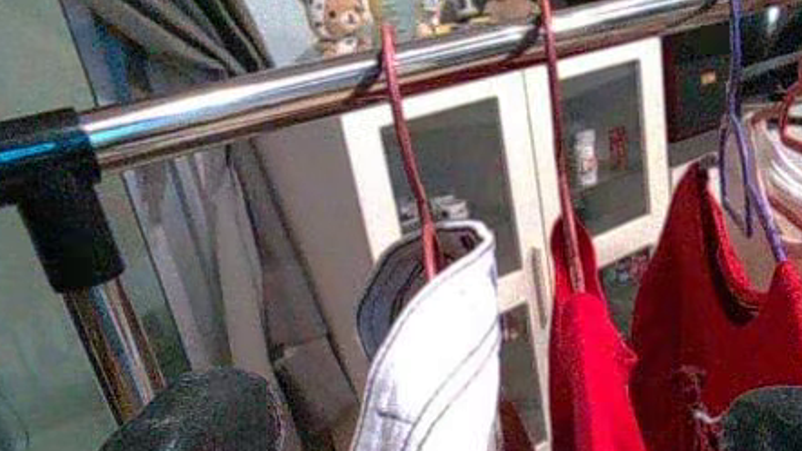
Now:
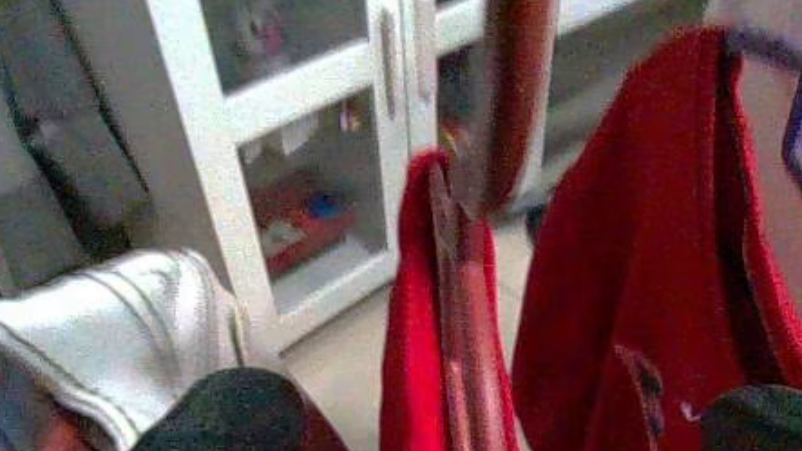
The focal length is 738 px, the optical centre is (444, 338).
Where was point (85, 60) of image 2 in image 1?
[321, 301]
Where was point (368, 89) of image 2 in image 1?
[524, 308]
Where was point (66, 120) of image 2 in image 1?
[303, 344]
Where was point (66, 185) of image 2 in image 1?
[297, 393]
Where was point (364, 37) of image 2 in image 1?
[519, 268]
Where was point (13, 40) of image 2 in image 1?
[275, 292]
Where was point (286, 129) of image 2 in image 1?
hidden
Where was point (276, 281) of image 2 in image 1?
out of view
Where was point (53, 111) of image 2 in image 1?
[294, 338]
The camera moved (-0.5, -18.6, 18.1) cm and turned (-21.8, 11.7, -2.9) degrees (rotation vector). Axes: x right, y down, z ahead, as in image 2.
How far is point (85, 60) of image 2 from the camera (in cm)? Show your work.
In image 1: (321, 301)
Lens distortion: small
Corrected for the turn = (321, 301) rotated by (21.8, -11.7, 2.9) degrees = (145, -26)
Shift in y = -26 - 60 = -86 px
Pixels from centre = -26 - 338 = -364 px
Depth = (focal length × move down - pixels from centre × move ahead) / shift = (738 × (-18.6) - (-364) × 18.1) / (-86) = (-13726.8 - (-6588.4)) / (-86) = -7138.4 / (-86) = 83.0 cm
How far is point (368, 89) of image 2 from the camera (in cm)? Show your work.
In image 1: (524, 308)
Lens distortion: small
Corrected for the turn = (524, 308) rotated by (21.8, -11.7, 2.9) degrees = (381, 7)
Shift in y = 7 - 89 = -82 px
Pixels from centre = 7 - 338 = -331 px
Depth = (focal length × move down - pixels from centre × move ahead) / shift = (738 × (-18.6) - (-331) × 18.1) / (-82) = (-13726.8 - (-5991.1)) / (-82) = -7735.7 / (-82) = 94.3 cm
